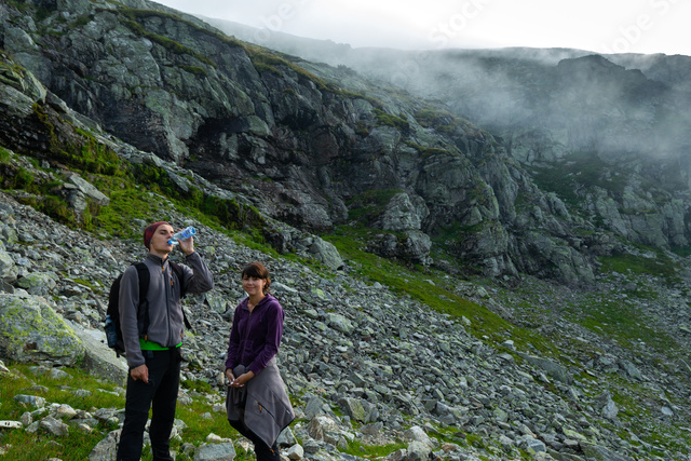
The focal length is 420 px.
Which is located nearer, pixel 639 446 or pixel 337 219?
pixel 639 446

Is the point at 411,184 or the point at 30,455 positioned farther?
the point at 411,184

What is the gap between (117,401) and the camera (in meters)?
9.22

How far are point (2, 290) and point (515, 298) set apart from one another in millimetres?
56376

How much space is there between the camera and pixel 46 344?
1084 centimetres

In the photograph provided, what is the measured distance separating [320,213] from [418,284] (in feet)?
64.6

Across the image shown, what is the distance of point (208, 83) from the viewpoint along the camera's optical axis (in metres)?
61.5

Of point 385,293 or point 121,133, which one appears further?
point 121,133

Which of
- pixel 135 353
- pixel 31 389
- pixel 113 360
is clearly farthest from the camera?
pixel 113 360

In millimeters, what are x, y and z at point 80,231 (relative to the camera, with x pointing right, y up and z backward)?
(-15569, -48, -24771)

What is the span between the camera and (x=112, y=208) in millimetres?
30019

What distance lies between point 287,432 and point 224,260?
2147 cm

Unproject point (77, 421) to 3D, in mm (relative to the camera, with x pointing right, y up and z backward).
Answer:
(-4903, -3501, -7755)

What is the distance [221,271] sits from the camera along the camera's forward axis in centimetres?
2826

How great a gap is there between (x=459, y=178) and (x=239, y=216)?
4378 cm

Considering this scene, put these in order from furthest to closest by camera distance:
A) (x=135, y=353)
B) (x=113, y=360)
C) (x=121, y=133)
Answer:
(x=121, y=133) > (x=113, y=360) > (x=135, y=353)

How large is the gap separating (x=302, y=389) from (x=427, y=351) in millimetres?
12695

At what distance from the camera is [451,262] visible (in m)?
62.4

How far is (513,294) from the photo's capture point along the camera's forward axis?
58643 mm

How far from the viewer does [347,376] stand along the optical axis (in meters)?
19.1

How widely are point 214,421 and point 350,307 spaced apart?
19.8 meters

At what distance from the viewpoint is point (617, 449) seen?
74.5 feet

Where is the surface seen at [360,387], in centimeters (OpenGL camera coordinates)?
(69, -695, -1856)
